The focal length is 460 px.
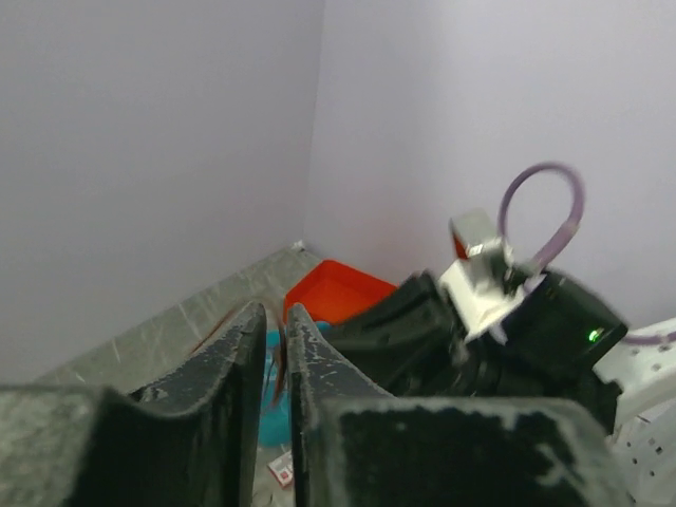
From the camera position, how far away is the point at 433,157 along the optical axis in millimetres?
877

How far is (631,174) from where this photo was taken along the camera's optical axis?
700mm

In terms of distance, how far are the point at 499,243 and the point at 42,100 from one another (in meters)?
0.588

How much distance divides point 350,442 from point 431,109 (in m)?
0.868

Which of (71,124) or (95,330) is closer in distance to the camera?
(71,124)

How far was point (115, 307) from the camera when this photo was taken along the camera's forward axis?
0.791 m

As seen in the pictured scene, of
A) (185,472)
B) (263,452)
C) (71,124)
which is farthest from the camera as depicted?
(263,452)

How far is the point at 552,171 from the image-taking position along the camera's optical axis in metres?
0.761

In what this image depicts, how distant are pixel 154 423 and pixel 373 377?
29.5 cm

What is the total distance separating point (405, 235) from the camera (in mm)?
983

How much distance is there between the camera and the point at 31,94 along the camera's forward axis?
546 millimetres

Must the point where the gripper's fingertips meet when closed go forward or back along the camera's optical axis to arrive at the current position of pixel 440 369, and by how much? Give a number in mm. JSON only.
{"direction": "forward", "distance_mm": 177}

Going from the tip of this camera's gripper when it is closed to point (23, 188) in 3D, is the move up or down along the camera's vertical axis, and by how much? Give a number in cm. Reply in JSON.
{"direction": "up", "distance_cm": 10.8}

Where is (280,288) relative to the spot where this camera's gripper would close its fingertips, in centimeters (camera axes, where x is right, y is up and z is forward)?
(-10.8, -5.9, 84.9)

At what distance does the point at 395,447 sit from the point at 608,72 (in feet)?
2.560

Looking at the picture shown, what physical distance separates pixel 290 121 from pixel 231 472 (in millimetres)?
935

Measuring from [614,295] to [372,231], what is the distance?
0.466m

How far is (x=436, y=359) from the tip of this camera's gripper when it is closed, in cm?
19.9

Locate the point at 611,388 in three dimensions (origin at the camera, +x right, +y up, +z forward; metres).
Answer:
(0.211, -0.105, 0.372)

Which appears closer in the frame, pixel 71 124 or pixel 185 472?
pixel 185 472

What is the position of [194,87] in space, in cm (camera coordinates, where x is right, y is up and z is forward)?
(-23.8, 27.6, 73.8)

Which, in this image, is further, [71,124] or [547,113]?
[547,113]

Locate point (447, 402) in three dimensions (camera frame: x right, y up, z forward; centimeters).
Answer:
(0.8, -1.1, 3.5)

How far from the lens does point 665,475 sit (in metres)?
0.510

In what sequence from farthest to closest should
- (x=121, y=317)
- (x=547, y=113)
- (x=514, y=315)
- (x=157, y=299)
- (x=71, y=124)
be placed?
(x=157, y=299), (x=121, y=317), (x=547, y=113), (x=71, y=124), (x=514, y=315)

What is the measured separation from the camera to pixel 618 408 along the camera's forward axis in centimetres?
38.1

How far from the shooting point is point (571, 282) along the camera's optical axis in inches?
14.01
